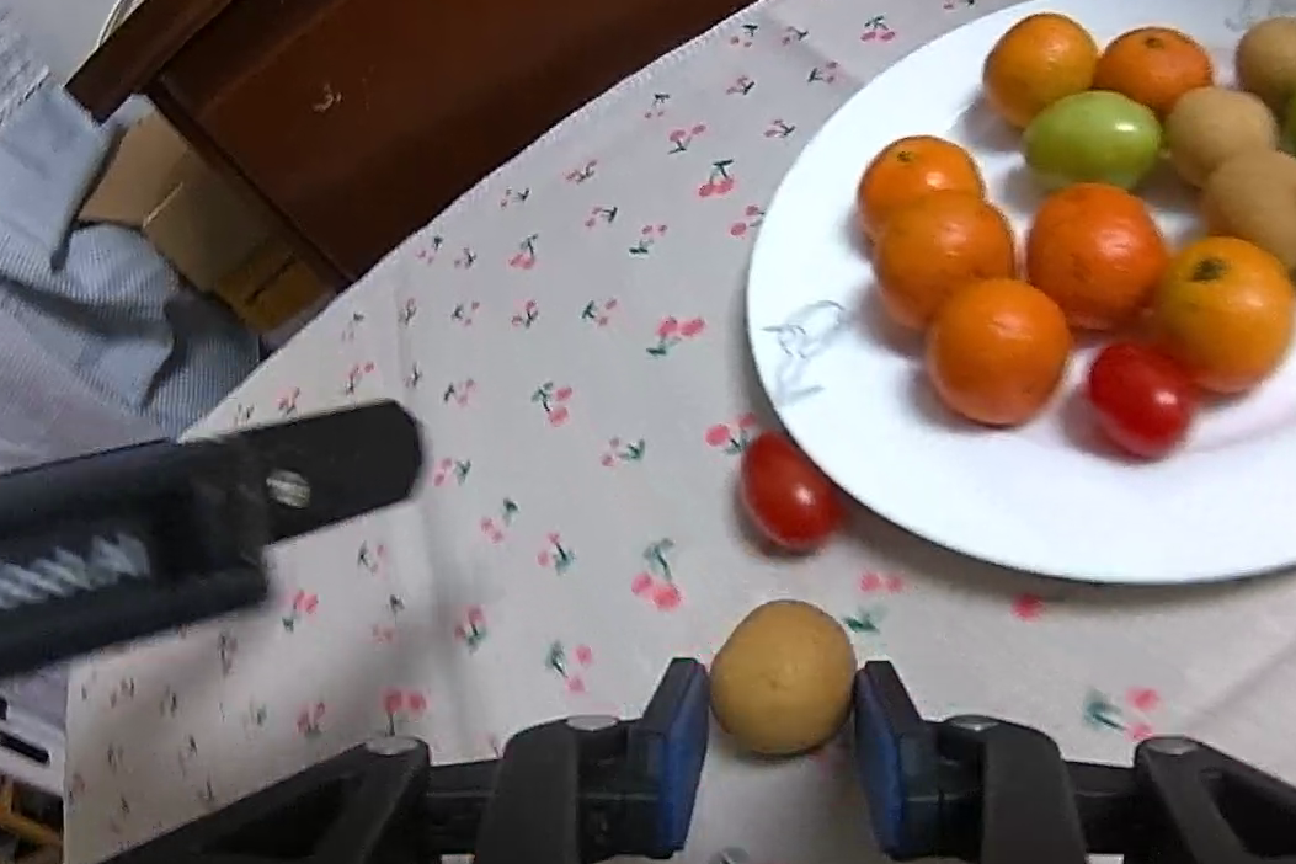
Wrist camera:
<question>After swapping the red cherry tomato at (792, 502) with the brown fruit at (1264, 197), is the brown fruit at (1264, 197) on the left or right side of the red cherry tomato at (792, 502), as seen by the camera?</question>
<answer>left</answer>
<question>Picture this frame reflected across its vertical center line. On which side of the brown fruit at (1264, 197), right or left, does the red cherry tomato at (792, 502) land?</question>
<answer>right</answer>
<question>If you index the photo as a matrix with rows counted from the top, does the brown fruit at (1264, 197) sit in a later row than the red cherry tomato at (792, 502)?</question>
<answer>no</answer>
